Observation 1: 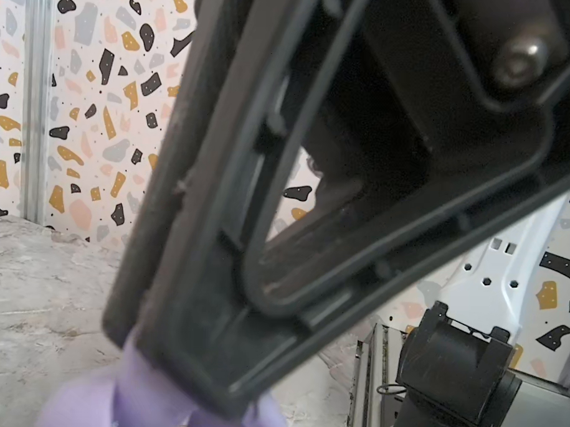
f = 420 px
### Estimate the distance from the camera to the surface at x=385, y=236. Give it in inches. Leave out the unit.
2.6

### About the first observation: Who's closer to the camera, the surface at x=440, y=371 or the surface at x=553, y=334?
surface at x=440, y=371

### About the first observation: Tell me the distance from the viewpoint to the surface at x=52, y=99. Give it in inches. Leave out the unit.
32.2

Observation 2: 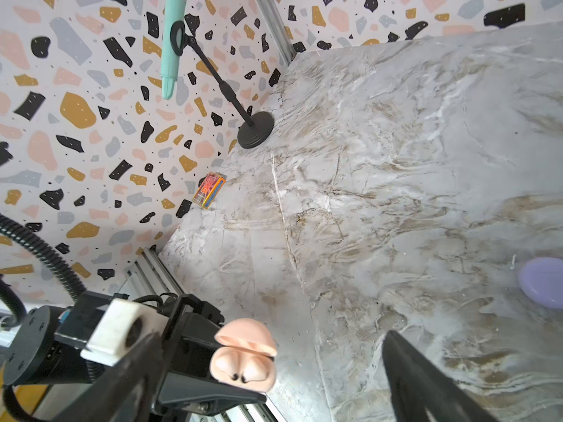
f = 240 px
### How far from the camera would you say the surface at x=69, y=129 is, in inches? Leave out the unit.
19.0

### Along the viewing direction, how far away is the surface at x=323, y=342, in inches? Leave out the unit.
13.5

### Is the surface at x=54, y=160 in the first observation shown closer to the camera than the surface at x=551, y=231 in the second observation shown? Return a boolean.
False

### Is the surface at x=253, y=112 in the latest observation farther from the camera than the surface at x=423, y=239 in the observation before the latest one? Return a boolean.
True

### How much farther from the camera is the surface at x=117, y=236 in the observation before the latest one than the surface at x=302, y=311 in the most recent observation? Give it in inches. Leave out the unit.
17.9

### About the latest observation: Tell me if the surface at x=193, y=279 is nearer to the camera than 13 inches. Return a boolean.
False

